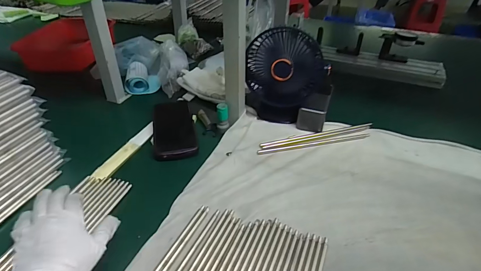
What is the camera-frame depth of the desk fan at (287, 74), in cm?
58.9
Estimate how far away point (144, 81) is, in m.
0.729
